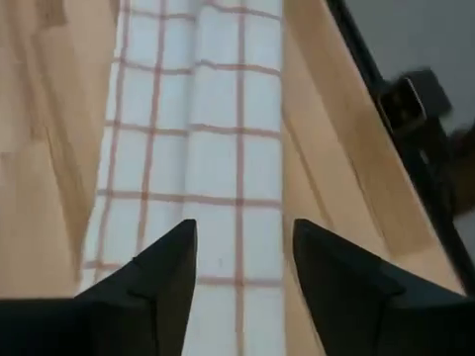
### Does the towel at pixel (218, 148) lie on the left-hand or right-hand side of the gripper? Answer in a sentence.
To line up with the towel at pixel (218, 148), the gripper must shift left.

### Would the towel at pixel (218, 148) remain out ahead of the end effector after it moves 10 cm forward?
yep

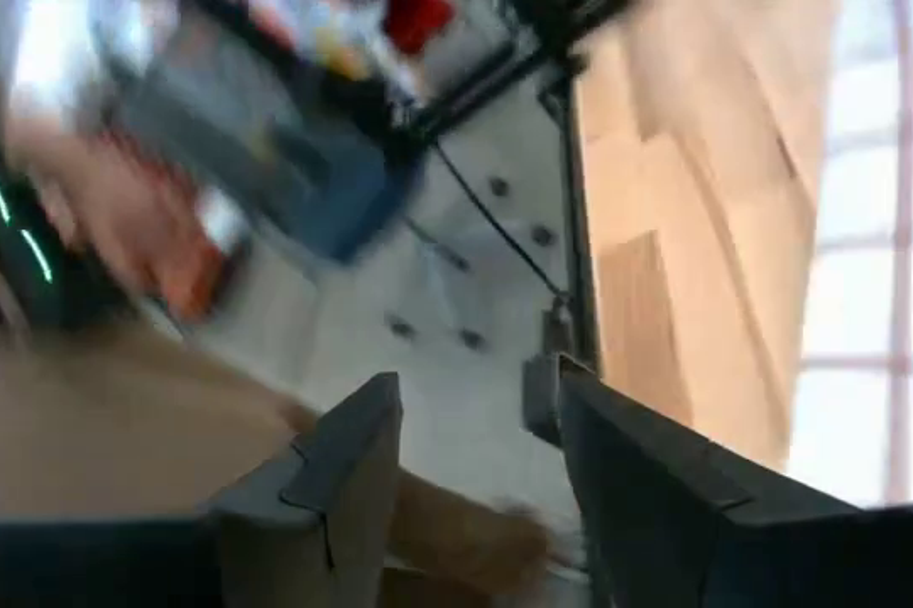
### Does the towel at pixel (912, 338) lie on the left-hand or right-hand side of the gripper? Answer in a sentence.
To line up with the towel at pixel (912, 338), the gripper must shift right.

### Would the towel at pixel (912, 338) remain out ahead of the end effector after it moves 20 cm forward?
nope

